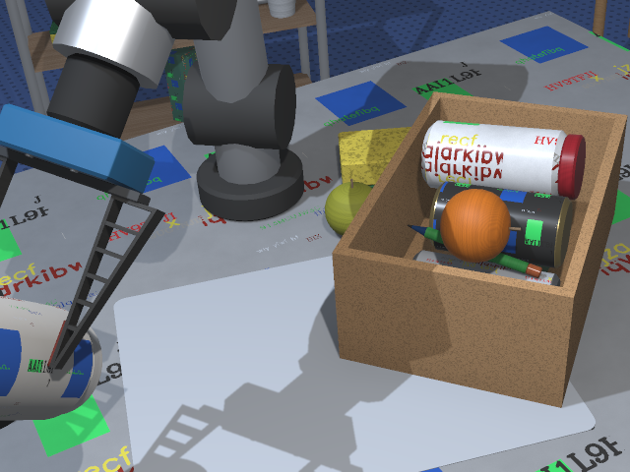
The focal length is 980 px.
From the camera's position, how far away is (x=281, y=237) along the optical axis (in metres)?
1.051

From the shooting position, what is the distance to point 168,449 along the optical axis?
813 mm

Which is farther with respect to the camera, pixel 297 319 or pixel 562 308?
pixel 297 319

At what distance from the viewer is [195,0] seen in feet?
1.919

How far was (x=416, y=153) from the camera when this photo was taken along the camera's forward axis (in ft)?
3.217

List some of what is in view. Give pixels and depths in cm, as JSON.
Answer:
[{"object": "jar", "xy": [31, 359], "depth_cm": 58.0}]

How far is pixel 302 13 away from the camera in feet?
6.842

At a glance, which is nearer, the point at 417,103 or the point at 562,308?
the point at 562,308

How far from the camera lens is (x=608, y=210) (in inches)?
37.49

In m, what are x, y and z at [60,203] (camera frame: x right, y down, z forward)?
(-0.296, -0.038, 1.137)

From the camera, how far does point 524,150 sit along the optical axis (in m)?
0.903

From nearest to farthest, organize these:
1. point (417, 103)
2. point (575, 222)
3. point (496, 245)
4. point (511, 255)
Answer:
1. point (496, 245)
2. point (511, 255)
3. point (575, 222)
4. point (417, 103)

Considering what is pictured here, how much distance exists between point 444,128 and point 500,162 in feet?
0.223

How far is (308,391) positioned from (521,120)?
1.214 feet

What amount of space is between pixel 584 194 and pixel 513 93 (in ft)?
0.939

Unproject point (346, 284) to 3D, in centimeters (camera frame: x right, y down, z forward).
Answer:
(2.7, 4.2, 83.4)

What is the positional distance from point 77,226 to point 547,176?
522mm

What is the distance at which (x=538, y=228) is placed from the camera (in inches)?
34.27
